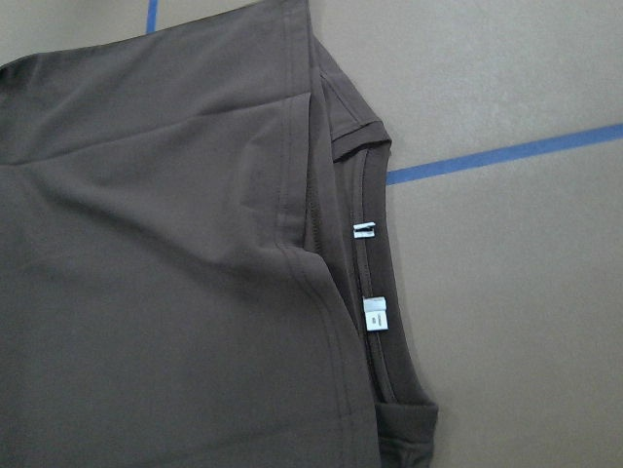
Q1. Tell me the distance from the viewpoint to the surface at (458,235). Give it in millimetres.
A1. Somewhere near 271 mm.

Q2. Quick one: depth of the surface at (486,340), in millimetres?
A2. Roughly 245 mm.

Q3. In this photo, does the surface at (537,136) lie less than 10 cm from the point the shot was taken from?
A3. No.

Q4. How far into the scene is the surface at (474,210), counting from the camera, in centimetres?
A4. The surface at (474,210) sits about 27.3 cm away.

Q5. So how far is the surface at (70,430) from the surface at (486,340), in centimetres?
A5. About 26.6 cm, straight-line.

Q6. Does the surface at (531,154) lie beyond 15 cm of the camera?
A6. Yes.

